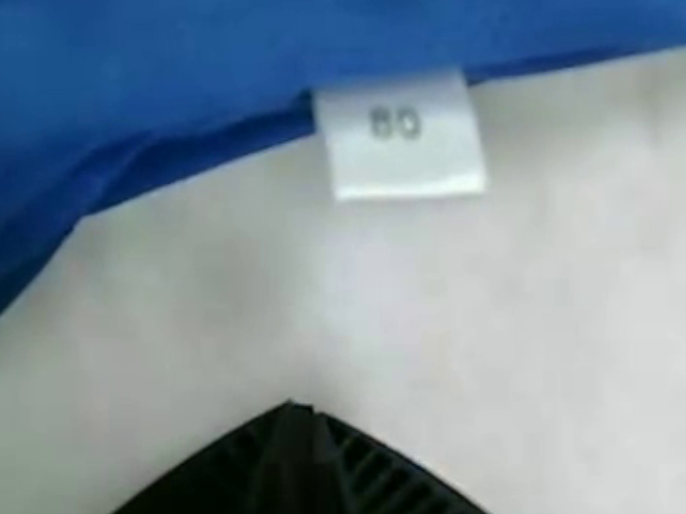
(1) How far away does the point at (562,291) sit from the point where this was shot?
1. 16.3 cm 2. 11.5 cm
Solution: 2.
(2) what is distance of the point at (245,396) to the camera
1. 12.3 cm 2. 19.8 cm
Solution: 1.
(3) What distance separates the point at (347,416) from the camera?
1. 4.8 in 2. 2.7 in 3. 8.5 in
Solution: 1.
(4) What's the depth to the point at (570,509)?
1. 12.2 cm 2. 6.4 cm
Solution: 1.
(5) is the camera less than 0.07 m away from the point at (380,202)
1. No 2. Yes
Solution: 1.
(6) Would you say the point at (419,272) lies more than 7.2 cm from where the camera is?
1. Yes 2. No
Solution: 1.
